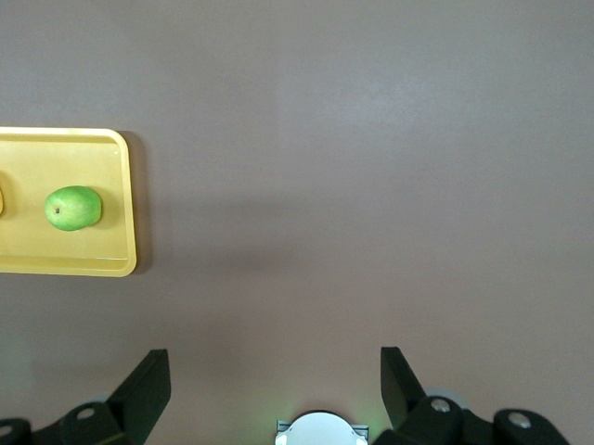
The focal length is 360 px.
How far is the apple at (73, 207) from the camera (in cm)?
60.8
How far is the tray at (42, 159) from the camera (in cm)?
66.2
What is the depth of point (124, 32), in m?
0.590
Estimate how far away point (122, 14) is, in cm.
58.4
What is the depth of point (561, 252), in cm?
62.5
